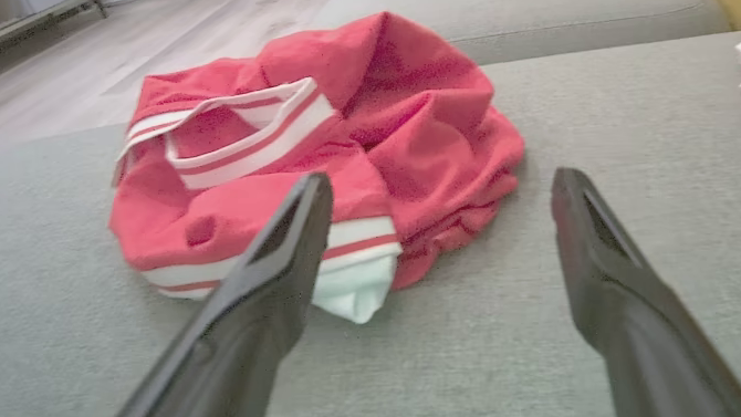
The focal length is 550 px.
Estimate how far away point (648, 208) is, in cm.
25.1
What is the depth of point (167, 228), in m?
0.24
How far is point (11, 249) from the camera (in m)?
0.31
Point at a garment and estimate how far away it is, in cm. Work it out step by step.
Position in the image: (356, 102)
Edge pixels: (119, 239), (510, 124)
Span in pixels = sqrt((510 - 119)^2 + (239 - 124)^2) = 408 px
Real span: about 19.7 cm
Depth = focal length * real span / span in pixels = 550 * 19.7 / 408 = 26.6 cm
